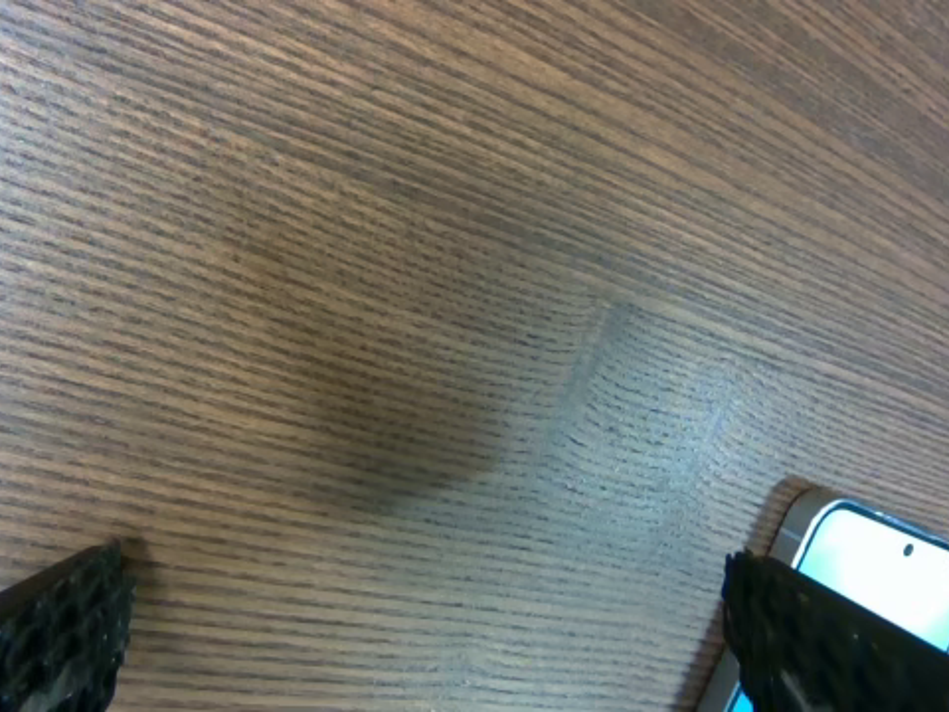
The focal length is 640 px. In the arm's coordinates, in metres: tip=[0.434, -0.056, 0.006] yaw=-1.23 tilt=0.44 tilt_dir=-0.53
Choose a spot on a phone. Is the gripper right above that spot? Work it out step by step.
Phone: pixel (886, 564)
Where the gripper would land: (393, 526)
Error right in the image ≈ 0.123 m
Error up in the image ≈ -0.026 m
Image right, in the arm's axes = (cos(yaw), sin(yaw)) = (cos(-1.23), sin(-1.23)) = (0.334, -0.942)
Image up, in the arm's axes = (-sin(yaw), cos(yaw)) = (0.942, 0.334)
Move = error right × image right + error up × image up = 0.123 × (0.334, -0.942) + (-0.026) × (0.942, 0.334) = (0.017, -0.125) m
Goal = tip + move = (0.434, -0.056) + (0.017, -0.125) = (0.451, -0.181) m
Length of the move = √(0.017² + (-0.125)²) = 0.126 m
Lined up (within 0.02 m)? 0.126 ≥ 0.02, so no
